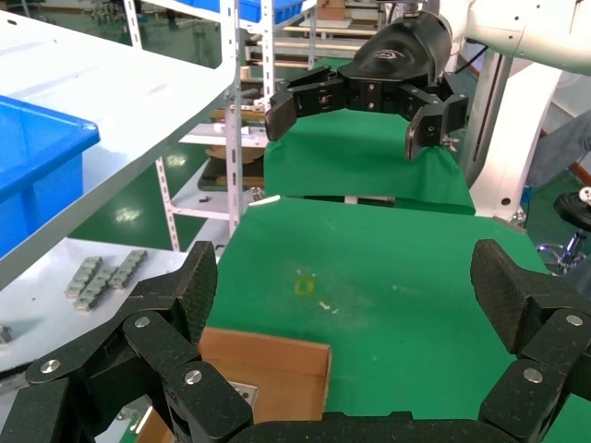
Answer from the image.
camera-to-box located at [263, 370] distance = 54.0 cm.
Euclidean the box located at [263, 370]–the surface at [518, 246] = 57.2 cm.
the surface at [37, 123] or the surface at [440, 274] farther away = The surface at [440, 274].
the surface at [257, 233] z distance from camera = 80.9 cm.
